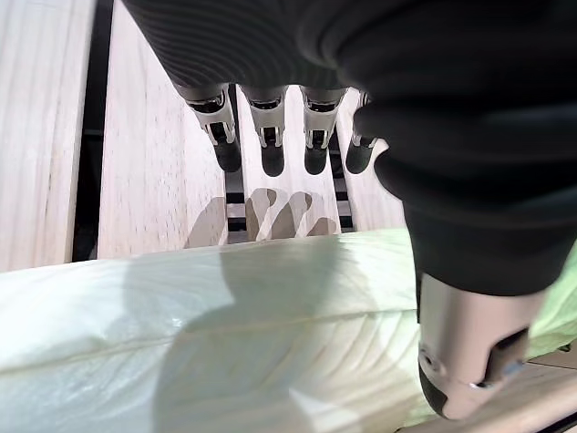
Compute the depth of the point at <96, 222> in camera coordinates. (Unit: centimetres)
Depth: 14.9 cm.

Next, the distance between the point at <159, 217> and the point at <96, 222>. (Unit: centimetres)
Best guess: 3.0 cm.

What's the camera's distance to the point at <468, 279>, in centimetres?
Looks like 4.9 cm.

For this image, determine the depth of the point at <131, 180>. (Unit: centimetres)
Roughly 15.6 cm from the viewpoint.

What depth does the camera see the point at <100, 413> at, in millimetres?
Roughly 69 mm.

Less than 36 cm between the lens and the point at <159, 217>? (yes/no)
Yes

